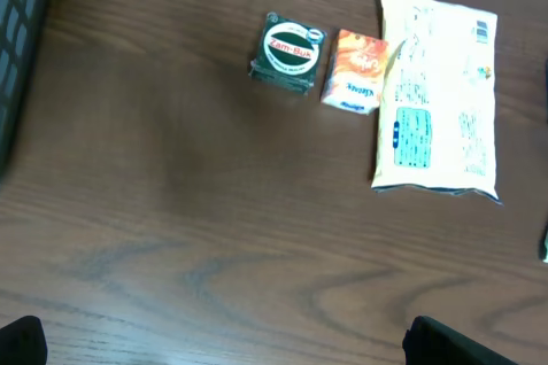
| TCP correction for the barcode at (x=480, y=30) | Right by 26.4 cm, up by 6.9 cm |
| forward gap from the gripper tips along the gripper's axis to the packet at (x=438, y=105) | 30.0 cm |
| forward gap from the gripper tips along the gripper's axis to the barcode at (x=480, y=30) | 34.8 cm |
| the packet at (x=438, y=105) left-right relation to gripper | Right |
